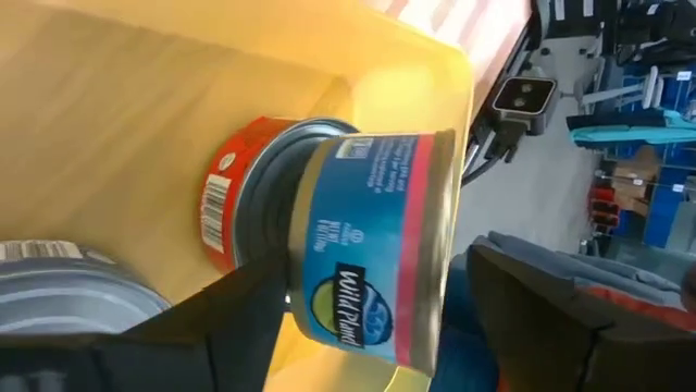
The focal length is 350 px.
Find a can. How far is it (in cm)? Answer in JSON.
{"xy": [371, 230], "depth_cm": 9.7}
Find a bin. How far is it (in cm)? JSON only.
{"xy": [136, 76], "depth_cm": 12.2}
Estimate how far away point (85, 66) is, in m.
0.111
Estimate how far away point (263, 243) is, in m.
0.130
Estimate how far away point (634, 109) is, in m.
2.123
